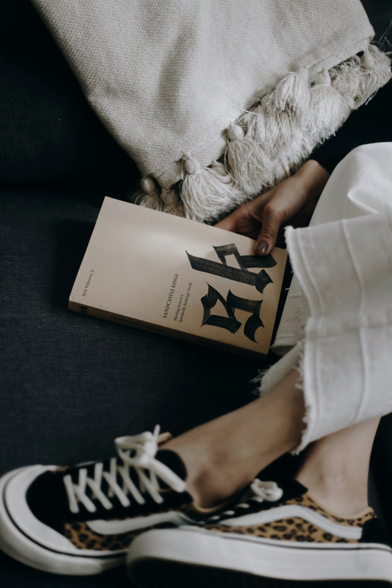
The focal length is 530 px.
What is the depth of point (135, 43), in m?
0.543
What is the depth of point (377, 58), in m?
0.616
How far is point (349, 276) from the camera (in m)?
0.436
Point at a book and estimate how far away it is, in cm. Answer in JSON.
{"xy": [179, 279], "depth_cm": 54.2}
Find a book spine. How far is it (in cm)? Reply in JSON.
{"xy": [160, 330], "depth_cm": 52.9}
